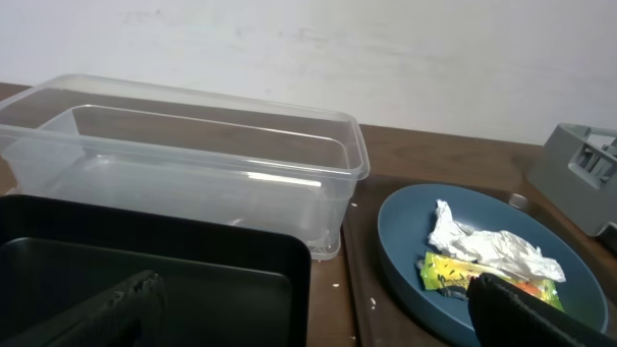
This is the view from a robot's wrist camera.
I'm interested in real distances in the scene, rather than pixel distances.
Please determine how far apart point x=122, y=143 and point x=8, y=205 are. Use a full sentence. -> The vector from point x=122, y=143 to point x=8, y=205 has a length of 11.6 cm.
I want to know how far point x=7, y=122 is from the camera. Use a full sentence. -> Point x=7, y=122 is at a depth of 28.6 cm.
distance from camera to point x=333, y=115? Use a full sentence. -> Looking through the camera, point x=333, y=115 is about 37.8 cm away.
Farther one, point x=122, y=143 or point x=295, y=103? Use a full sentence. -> Of point x=122, y=143 and point x=295, y=103, the one farther from the camera is point x=295, y=103.
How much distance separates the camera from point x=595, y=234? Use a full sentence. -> In this image, the depth of point x=595, y=234 is roughly 42.7 cm.
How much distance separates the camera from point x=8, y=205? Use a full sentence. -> From the look of it, point x=8, y=205 is 27.8 cm from the camera.
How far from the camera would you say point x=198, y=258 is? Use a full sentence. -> From the lens, point x=198, y=258 is about 29.9 cm away.
